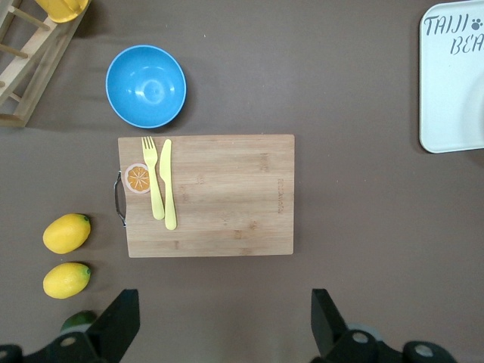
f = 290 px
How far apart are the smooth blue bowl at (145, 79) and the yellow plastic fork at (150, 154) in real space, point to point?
about 13.4 cm
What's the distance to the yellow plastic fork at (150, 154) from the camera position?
about 54.0 cm
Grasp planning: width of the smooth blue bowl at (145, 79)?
about 13.1 cm
